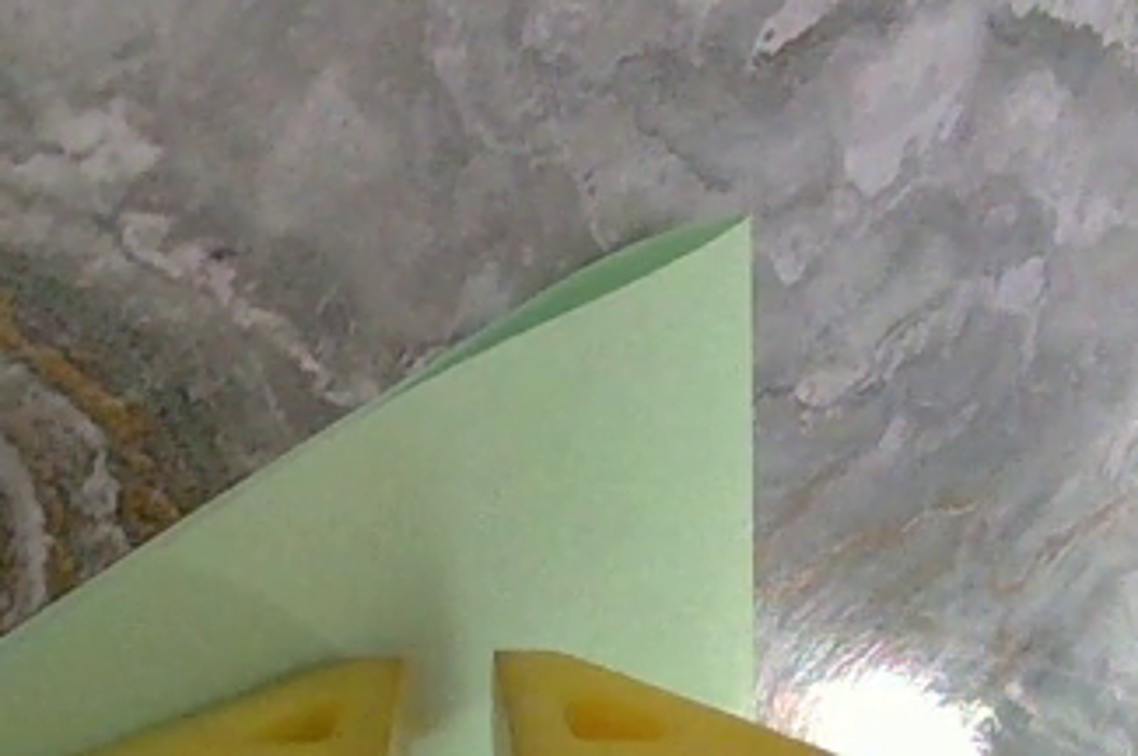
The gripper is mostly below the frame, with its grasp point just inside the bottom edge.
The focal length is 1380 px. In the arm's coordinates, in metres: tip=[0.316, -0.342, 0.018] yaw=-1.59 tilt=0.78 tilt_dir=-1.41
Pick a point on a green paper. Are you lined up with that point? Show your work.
Green paper: pixel (540, 491)
Where the gripper would land if it went straight down: (408, 705)
Gap right in the picture ≈ 0.012 m
Gap up in the picture ≈ 0.013 m
Picture right, in the arm's axes = (cos(yaw), sin(yaw)) = (cos(-1.59), sin(-1.59)) = (-0.019, -1.000)
Picture up, in the arm's axes = (-sin(yaw), cos(yaw)) = (1.000, -0.019)
Move = gap right · picture right + gap up · picture up = 0.012 · (-0.019, -1.000) + 0.013 · (1.000, -0.019) = (0.013, -0.012) m
New position = tip + move = (0.316, -0.342) + (0.013, -0.012) = (0.329, -0.354) m
Distance to move = √(0.013² + (-0.012)²) = 0.018 m
Lined up (within 0.02 m)? 0.018 < 0.02, so yes
